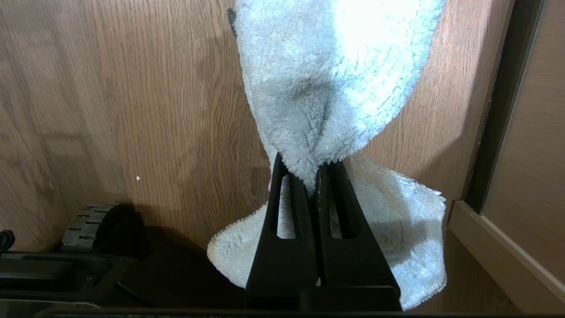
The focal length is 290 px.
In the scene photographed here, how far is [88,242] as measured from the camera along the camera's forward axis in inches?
16.55

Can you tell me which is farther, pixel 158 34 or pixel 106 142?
pixel 106 142

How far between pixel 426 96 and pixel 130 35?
475 millimetres

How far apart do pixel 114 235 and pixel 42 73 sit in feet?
0.95

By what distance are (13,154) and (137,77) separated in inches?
11.49

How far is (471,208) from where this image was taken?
19.20 inches

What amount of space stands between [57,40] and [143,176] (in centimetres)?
25.1

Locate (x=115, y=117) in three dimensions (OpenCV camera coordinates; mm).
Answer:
(-281, -66, 479)

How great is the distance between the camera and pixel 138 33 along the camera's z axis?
43.2cm

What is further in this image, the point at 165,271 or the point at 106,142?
the point at 106,142

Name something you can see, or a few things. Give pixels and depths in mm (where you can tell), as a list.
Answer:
- wooden panel (529,133): 369 mm
- pale mint-blue cloth (335,80)

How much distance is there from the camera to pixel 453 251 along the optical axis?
0.56 m

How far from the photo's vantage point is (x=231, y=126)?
1.566 feet

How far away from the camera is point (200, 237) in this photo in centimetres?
55.7

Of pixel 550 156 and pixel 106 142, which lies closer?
pixel 550 156

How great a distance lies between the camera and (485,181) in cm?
45.5

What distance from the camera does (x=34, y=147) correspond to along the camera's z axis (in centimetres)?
50.5

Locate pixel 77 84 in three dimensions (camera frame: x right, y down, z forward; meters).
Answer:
(-0.334, -0.118, 0.463)
